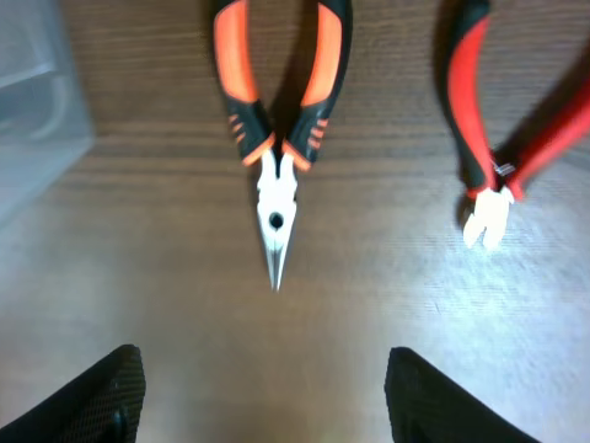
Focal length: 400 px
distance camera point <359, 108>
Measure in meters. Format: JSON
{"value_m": 0.181}
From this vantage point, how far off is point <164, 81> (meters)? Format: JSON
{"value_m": 0.180}
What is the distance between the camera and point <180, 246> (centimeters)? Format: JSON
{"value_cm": 22.7}
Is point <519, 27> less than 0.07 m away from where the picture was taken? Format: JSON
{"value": false}
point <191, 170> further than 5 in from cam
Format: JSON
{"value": true}
